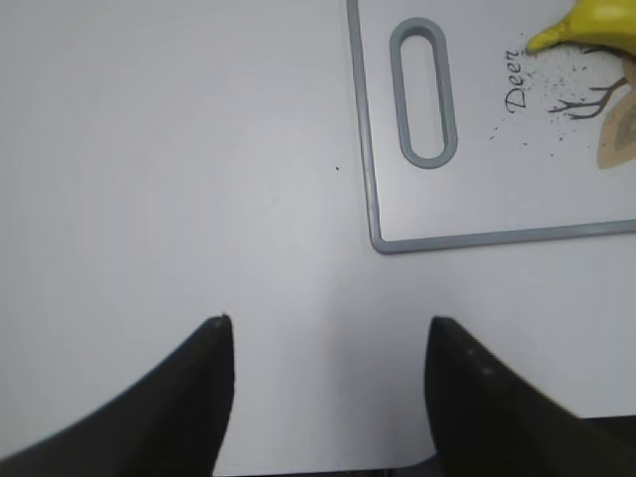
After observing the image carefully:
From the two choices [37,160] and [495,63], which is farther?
[37,160]

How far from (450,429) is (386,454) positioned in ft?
0.86

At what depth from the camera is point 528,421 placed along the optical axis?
0.07 meters

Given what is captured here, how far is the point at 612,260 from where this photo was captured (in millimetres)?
334

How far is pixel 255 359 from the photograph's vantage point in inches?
13.81

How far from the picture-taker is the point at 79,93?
0.39 m

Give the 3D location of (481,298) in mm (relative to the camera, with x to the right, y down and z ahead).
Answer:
(111, 52, 340)

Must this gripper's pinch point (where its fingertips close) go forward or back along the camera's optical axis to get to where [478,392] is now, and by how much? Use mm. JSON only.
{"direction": "back", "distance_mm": 35}

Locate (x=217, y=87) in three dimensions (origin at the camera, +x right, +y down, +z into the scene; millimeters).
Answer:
(-80, -104, 375)

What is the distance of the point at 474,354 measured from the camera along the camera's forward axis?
9.7 cm

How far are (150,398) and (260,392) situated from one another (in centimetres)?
28.2

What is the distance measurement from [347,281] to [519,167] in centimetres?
14.4

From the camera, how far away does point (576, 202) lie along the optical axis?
1.101 feet

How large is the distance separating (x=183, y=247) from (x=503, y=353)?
23.9cm

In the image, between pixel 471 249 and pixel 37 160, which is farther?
pixel 37 160

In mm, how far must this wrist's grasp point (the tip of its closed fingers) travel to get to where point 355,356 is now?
233

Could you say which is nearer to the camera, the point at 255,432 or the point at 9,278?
the point at 255,432

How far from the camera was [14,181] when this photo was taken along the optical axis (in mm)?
384

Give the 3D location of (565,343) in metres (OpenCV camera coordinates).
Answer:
(0.165, 0.080, 0.331)

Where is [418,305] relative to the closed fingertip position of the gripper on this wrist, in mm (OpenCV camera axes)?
(67, 25, 224)

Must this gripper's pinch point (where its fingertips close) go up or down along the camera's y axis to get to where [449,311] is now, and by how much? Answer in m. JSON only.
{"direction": "down", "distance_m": 0.029}

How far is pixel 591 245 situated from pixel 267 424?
0.26 meters

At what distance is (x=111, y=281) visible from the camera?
36.7 centimetres

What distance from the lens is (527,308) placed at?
33.6 centimetres
